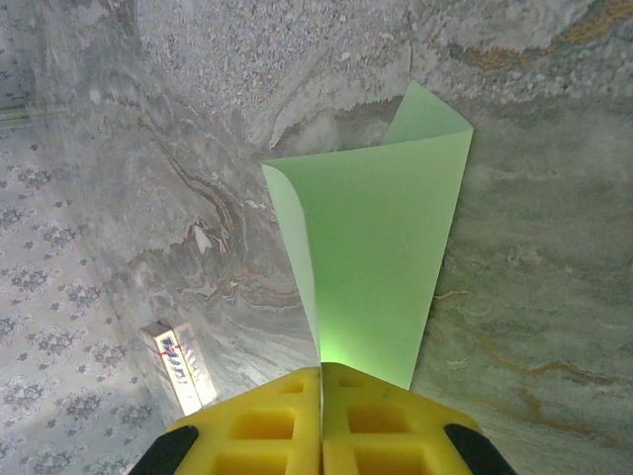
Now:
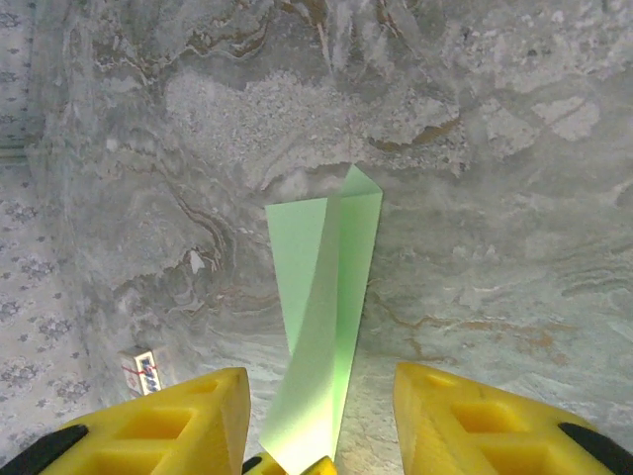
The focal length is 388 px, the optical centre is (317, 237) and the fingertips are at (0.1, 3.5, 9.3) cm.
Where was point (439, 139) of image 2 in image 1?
[627, 27]
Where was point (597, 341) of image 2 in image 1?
out of view
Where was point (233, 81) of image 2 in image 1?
out of view
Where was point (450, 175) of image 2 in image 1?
out of view
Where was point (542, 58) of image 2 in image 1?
out of view
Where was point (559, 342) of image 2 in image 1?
out of view
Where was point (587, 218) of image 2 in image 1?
out of view
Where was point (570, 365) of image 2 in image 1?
out of view
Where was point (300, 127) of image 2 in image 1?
[321, 41]
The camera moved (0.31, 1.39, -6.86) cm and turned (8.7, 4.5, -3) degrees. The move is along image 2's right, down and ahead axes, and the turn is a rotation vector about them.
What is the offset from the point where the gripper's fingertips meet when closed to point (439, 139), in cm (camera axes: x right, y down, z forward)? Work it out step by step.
In image 1: (627, 27)
Lens distortion: small
Without the rotation = (627, 27) rotated by (-8.7, -4.5, 3) degrees = (571, 120)
Disparity in x = 571 - 439 = 132 px
Pixels from centre = 571 - 317 = 254 px
Depth = (focal length · move right - pixels from centre · move ahead) / disparity = (388 · 0.31 - 254 · (-6.86)) / 132 = (120.28 - (-1742.44)) / 132 = 1862.72 / 132 = 14.1 cm
Right of the camera = (x - centre x) · depth / focal length = (439 - 317) · 14.1 / 388 = 4.4 cm
Down from the camera = (y - centre y) · depth / focal length = (139 - 237) · 14.1 / 388 = -3.6 cm
From the fingertips = (right, down, depth) - fingertips = (4.4, -3.6, 14.1) - (0.1, 3.5, 9.3) = (4.3, -7.1, 4.8) cm
If I closed now, would that point be between the fingertips? no
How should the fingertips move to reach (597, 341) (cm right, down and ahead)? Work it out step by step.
In image 1: out of view, so can't triangulate
Estimated depth ≈ 11.6 cm
Right of the camera ≈ 8.5 cm
Down from the camera ≈ 3.2 cm
From the fingertips = (right, down, depth) - fingertips = (8.5, 3.2, 11.6) - (0.1, 3.5, 9.3) = (8.4, -0.3, 2.3) cm
If I closed now, would that point be between the fingertips? no
